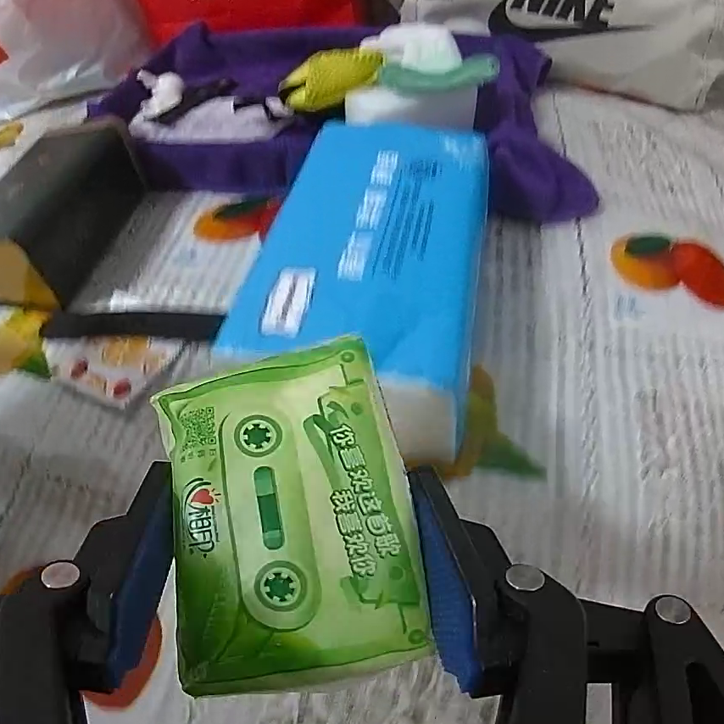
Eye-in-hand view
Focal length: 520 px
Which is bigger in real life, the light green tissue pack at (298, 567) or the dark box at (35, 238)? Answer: the dark box
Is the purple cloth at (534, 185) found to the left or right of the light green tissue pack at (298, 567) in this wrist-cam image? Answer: right
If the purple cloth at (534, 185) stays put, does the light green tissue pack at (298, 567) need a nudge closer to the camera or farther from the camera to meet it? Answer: farther
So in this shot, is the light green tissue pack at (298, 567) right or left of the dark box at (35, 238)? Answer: right
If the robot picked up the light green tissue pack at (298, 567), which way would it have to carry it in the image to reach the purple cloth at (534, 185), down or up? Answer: up
